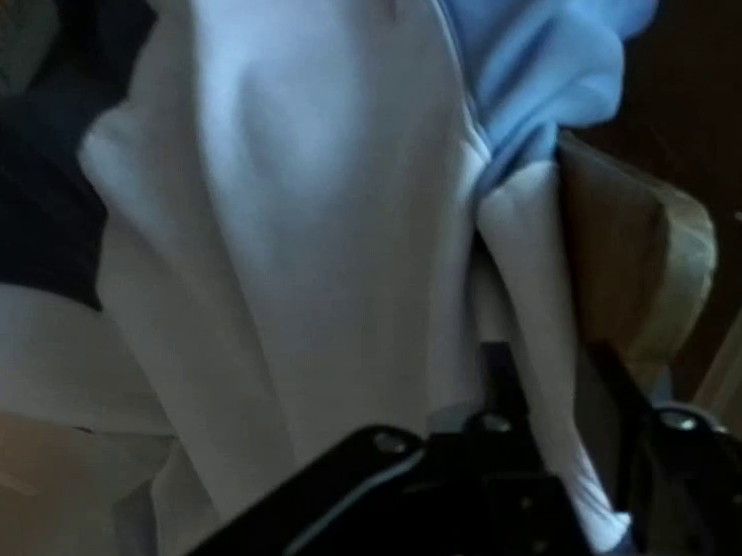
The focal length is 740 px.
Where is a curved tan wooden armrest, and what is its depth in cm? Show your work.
Position in the image: (636, 225)
Opposite edges: (633, 168), (652, 384)
Size in pixels = sqrt((652 - 633)^2 + (384 - 168)^2) = 217 px
True size ≈ 6.4 cm
Distance from the camera = focal length * true size / size in pixels = 740 * 6.4 / 217 = 21.8 cm
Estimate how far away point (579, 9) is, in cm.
38.1
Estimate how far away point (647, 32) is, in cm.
99.5
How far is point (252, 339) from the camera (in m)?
0.406
